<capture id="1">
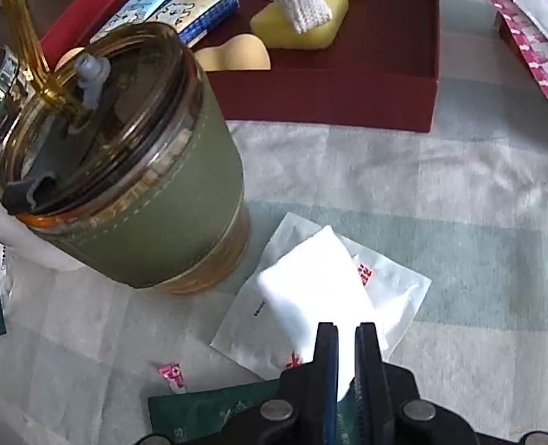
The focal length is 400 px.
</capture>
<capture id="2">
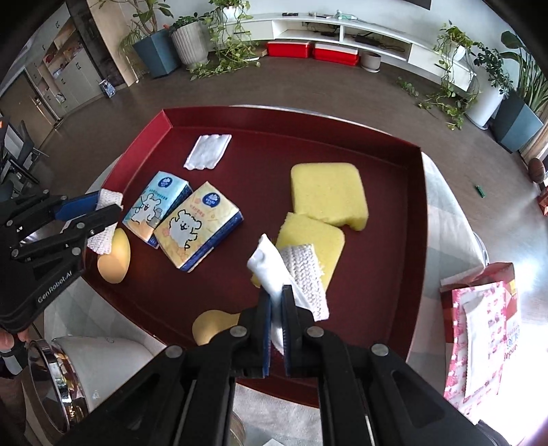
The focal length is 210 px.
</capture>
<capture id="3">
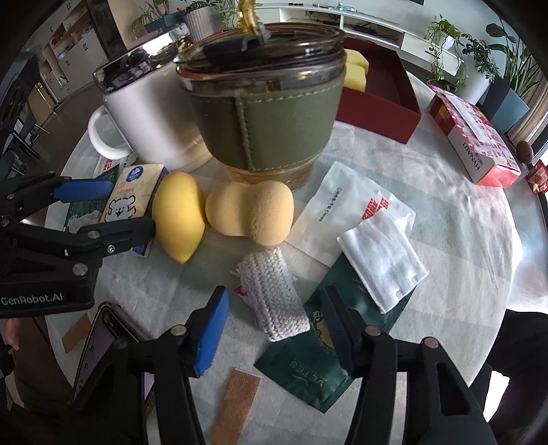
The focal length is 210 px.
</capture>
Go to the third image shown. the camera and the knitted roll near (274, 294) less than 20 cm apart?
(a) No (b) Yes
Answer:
b
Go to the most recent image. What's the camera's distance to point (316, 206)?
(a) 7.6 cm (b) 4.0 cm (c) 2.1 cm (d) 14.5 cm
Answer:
d
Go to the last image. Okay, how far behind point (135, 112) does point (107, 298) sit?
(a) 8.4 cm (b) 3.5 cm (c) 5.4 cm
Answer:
b
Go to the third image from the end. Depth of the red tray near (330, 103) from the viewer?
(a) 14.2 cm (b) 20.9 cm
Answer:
b
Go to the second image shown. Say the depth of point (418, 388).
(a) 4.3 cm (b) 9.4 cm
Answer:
a
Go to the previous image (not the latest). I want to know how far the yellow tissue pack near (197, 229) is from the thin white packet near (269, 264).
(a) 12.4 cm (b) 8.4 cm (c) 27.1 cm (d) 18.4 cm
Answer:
b
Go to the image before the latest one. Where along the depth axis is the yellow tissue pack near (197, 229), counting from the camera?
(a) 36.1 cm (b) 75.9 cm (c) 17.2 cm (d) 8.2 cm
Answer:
c
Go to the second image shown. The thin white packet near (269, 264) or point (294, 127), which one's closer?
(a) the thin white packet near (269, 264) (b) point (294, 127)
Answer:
a
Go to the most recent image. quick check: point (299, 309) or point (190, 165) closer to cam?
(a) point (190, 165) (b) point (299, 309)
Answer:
b
